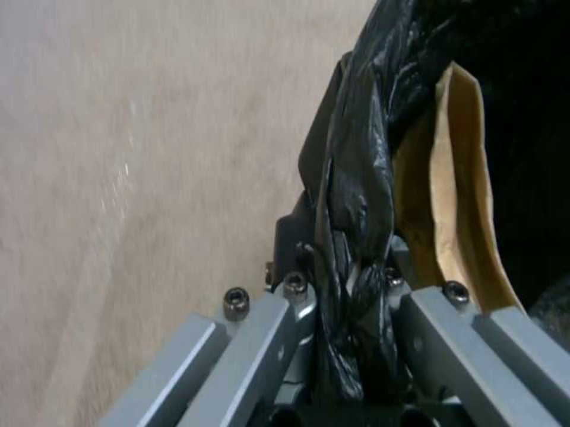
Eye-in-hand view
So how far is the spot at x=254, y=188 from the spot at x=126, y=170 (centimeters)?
Around 29.1 centimeters.
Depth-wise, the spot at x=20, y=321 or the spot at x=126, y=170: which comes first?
The spot at x=20, y=321.
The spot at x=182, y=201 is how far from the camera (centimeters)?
Around 57.4 centimeters.
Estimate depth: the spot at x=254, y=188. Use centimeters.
Around 56.7 centimeters.
